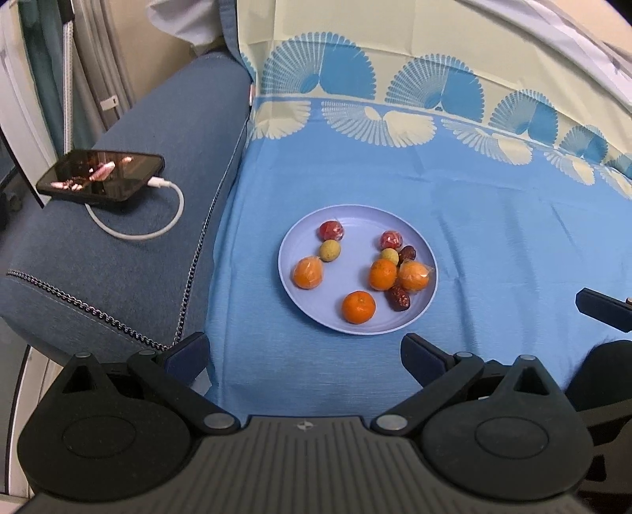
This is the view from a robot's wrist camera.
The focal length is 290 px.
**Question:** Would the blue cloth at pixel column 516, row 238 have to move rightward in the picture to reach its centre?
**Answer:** No.

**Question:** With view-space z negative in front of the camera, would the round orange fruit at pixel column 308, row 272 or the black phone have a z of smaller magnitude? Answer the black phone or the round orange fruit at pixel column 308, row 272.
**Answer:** The black phone.

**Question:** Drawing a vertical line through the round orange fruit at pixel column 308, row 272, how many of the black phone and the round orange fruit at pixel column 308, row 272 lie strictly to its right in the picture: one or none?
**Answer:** None.

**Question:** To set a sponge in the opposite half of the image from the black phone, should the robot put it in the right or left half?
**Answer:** Right.

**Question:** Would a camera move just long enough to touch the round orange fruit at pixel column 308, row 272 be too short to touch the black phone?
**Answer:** No.

